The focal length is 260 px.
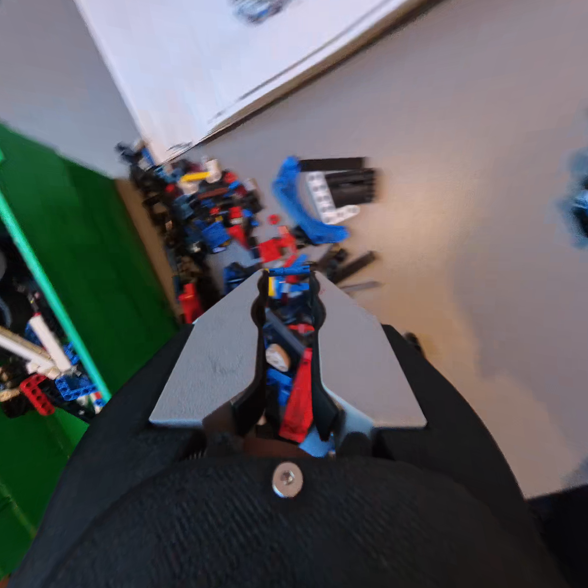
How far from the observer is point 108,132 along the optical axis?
0.21m

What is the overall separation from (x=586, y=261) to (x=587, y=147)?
0.08 m

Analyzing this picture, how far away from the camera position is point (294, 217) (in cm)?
19.8

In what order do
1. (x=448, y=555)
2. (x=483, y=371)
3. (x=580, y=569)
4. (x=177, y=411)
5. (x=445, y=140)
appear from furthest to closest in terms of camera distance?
(x=580, y=569) > (x=483, y=371) > (x=445, y=140) > (x=177, y=411) > (x=448, y=555)

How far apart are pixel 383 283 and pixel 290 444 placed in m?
0.17

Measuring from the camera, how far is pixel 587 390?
0.21m

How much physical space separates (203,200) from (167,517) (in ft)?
0.66

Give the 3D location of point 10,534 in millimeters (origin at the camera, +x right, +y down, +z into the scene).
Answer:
(-245, 208, 217)

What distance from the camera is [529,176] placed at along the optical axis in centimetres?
18.5

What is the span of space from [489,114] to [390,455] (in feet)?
0.74

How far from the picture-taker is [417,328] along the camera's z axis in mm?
214

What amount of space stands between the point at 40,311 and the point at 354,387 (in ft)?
0.97

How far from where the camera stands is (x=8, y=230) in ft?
0.73

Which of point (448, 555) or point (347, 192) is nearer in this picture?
point (448, 555)

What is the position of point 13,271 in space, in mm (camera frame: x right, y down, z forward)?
(-240, -19, 219)

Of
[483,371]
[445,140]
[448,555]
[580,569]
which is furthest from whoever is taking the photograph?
[580,569]

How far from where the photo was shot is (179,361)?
0.08 m

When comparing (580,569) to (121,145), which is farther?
(580,569)

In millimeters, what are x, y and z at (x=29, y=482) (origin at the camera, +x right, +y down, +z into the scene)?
(-248, 178, 238)

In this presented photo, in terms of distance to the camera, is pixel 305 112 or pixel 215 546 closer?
pixel 215 546

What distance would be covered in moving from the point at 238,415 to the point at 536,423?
0.28m

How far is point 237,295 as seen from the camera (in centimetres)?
11.0

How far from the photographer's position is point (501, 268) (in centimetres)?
19.8
